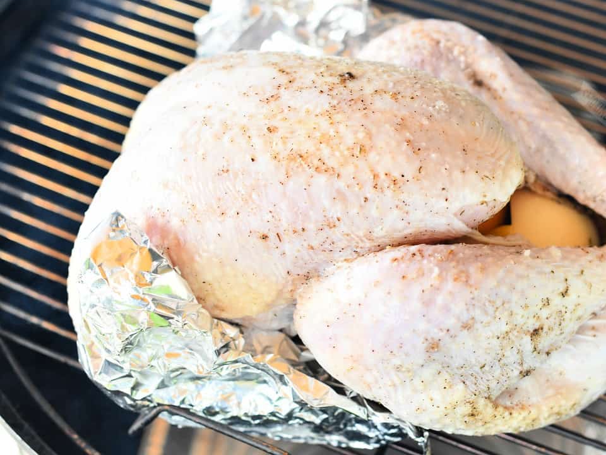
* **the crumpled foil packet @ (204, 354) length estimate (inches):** 9.2
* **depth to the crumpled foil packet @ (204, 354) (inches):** 26.7
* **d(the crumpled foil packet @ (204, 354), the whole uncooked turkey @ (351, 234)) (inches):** 4.8
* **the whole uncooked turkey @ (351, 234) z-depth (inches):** 25.1
